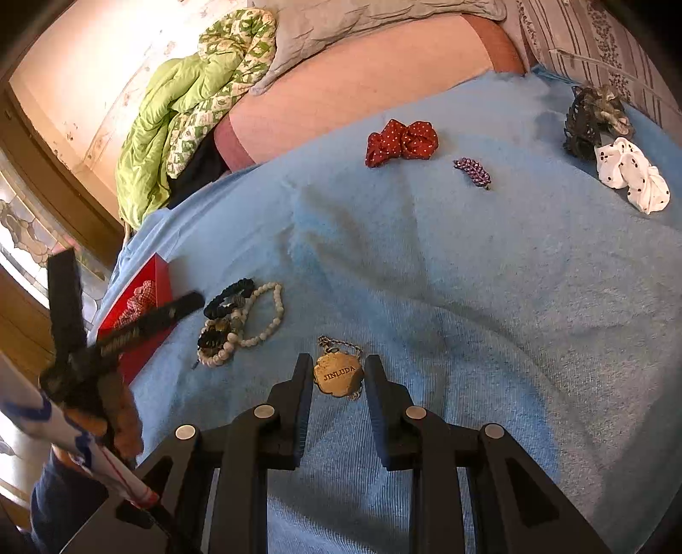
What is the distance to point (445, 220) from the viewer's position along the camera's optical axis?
7.53 inches

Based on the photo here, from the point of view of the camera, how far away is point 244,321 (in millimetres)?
232

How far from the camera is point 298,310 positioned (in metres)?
0.209

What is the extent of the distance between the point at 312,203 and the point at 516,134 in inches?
10.59

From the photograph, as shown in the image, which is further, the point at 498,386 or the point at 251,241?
the point at 251,241

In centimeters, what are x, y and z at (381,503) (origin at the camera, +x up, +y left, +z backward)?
(-10.4, -2.2, -9.8)

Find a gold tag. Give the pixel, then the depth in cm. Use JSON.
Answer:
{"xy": [338, 375], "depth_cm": 11.3}

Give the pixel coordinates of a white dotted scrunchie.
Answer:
(631, 174)

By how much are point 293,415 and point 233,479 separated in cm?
3.2

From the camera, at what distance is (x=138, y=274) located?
0.425 metres

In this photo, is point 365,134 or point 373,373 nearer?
point 373,373

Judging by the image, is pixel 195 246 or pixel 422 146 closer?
pixel 422 146

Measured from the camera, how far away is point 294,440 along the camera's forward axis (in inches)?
2.66

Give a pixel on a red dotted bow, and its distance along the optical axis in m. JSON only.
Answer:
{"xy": [403, 143], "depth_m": 0.246}

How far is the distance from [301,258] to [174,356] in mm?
192

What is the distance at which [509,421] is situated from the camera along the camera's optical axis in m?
0.094

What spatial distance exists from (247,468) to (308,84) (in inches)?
25.08

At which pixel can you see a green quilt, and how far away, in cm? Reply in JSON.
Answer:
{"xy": [188, 119], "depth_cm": 53.7}

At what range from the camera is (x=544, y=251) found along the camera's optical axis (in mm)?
133

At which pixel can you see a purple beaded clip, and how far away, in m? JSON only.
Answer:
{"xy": [473, 170], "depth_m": 0.199}

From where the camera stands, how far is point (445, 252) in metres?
0.174

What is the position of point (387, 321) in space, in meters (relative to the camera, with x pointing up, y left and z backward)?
(-0.018, -0.032, -0.163)
